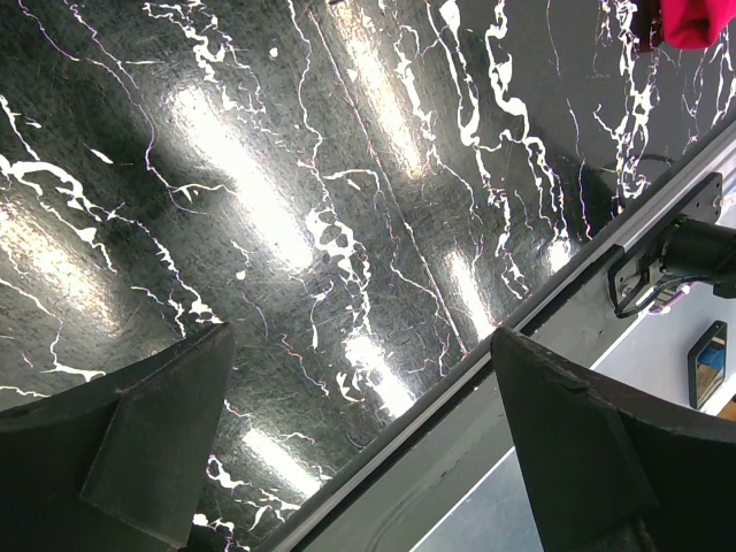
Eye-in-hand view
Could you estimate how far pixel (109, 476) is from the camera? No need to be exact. 8 centimeters.
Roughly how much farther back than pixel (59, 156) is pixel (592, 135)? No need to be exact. 19 centimeters.
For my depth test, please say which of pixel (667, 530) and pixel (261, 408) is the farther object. Pixel (261, 408).
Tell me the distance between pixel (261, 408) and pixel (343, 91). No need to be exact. 22 centimeters.
